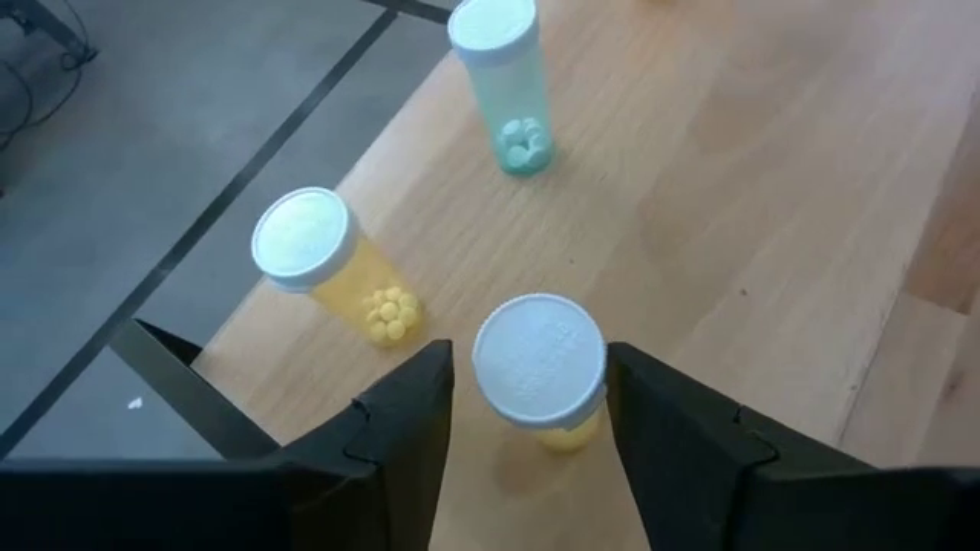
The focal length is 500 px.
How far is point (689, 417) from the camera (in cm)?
7.1
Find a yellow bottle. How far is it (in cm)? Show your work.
Location: (538, 369)
Edge pixels: (475, 372), (604, 372)
Apparent size = 604 - 475 = 129 px
Real size ≈ 2.5 cm
Distance = focal length × real size / apparent size = 500 × 2.5 / 129 = 9.7 cm
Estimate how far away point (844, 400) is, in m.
0.135
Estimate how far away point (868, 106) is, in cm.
17.2
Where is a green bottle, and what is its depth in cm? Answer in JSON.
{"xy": [504, 84], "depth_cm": 15.5}
